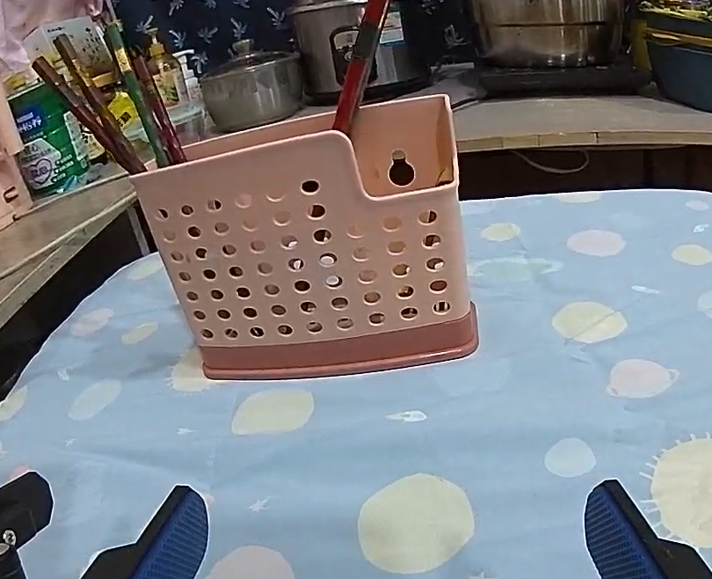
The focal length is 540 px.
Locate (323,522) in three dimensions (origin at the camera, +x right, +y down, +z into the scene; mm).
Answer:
(-16, 107, 237)

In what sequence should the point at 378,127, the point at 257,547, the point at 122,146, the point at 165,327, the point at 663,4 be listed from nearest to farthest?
the point at 257,547
the point at 122,146
the point at 378,127
the point at 165,327
the point at 663,4

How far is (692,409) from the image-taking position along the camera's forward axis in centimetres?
23.9

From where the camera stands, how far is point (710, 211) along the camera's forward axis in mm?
429

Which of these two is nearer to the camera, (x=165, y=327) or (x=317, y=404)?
(x=317, y=404)

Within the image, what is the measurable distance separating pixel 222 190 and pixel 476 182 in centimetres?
47.7

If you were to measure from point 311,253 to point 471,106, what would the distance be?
1.878ft

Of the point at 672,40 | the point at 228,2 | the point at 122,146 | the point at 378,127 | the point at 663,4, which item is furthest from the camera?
the point at 228,2

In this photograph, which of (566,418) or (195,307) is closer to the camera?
(566,418)

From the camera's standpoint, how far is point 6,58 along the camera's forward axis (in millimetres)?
868

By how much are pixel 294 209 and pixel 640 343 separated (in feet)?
0.705

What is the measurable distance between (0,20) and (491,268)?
108.3cm

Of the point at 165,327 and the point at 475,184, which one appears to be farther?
the point at 475,184

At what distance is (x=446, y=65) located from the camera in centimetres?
116.3

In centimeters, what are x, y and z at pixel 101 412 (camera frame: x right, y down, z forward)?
(-18.3, 8.3, 35.2)

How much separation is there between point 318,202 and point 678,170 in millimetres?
647

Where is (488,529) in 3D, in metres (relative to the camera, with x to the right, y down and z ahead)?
(0.056, 0.103, 0.214)

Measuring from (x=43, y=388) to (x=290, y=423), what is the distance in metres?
0.248

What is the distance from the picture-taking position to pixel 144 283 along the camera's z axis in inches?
20.92

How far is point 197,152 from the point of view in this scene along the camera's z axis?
0.345 meters

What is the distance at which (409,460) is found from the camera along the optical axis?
0.849 ft

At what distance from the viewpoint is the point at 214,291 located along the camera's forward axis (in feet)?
1.084

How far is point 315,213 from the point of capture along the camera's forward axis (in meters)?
0.293
